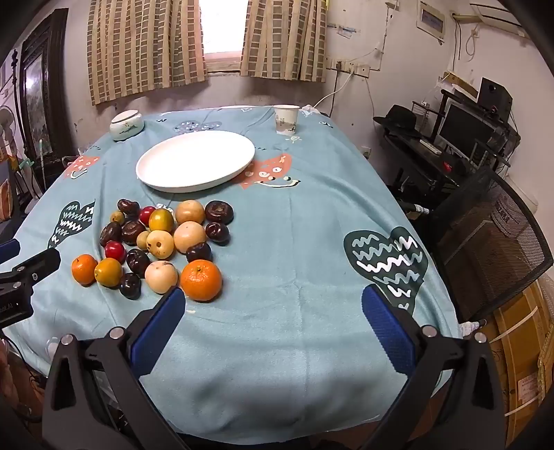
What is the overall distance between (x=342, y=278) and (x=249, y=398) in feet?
0.573

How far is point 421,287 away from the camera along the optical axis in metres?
0.208

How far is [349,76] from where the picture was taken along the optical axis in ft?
3.343

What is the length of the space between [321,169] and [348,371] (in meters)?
0.341

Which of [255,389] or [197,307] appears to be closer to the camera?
[255,389]

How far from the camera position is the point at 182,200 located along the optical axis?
1.122 feet

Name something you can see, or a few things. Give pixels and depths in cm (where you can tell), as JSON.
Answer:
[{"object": "mesh chair", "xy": [485, 242]}, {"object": "monitor", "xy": [464, 133]}, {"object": "plate", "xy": [196, 161], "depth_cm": 43.2}]

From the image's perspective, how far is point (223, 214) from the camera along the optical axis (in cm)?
30.1

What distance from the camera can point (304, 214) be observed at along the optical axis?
0.327 m

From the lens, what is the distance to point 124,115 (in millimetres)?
538

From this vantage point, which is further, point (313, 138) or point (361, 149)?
point (361, 149)

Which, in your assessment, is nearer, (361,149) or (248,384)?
(248,384)

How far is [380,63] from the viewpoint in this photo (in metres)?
0.933

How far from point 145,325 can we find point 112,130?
2.586 ft

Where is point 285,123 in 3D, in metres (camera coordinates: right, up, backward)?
(0.031, 0.283, -0.537)

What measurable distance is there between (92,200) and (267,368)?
45.9cm

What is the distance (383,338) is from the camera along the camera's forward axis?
80mm

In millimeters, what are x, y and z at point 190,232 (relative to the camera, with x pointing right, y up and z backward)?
(-108, -8, -259)
